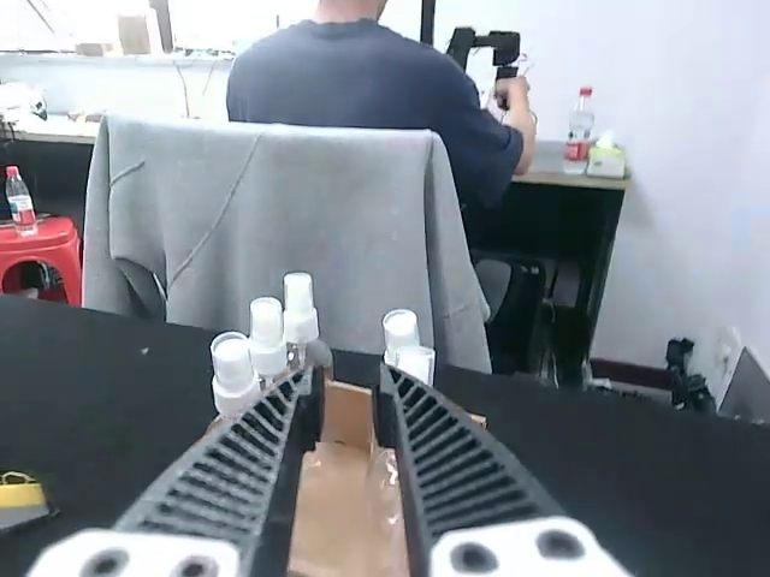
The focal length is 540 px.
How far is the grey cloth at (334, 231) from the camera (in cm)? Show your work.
True size: about 47.1 cm
Edge pixels: (87, 193), (468, 253)
Size in the image = sqrt((468 - 87)^2 + (253 - 193)^2) = 386 px
Depth = focal length * true size / size in the image = 540 * 47.1 / 386 = 65.9 cm
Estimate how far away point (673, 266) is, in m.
1.45
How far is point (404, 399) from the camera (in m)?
0.12
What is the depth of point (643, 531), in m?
0.33
